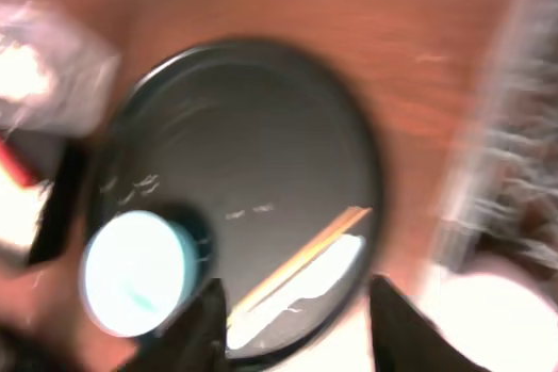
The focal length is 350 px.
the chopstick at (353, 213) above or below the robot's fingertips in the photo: above
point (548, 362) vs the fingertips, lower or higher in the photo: lower
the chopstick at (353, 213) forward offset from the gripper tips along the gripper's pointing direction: 22 cm
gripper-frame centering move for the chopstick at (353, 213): 5 cm right / 10 cm down
